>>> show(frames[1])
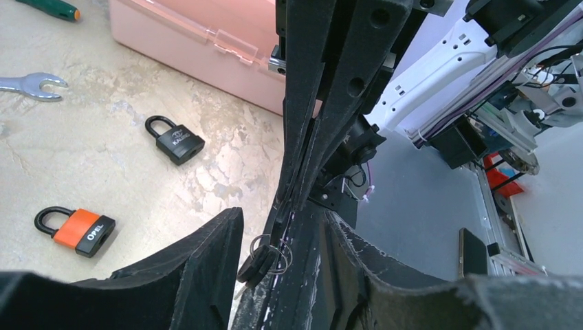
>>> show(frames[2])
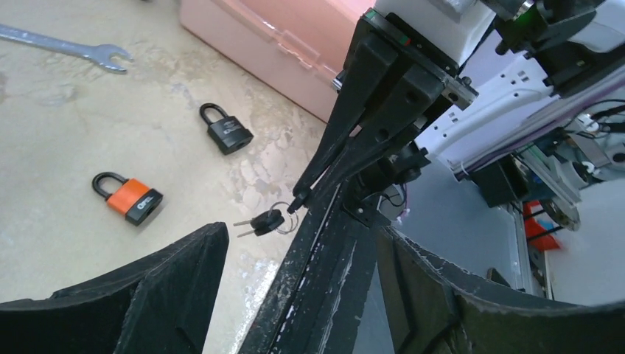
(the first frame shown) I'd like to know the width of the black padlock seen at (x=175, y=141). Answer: The real width of the black padlock seen at (x=175, y=141) is roughly 5.2 cm.
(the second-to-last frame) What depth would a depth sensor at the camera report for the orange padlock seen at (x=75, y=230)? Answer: The distance between the lens and the orange padlock seen at (x=75, y=230) is 32.2 cm.
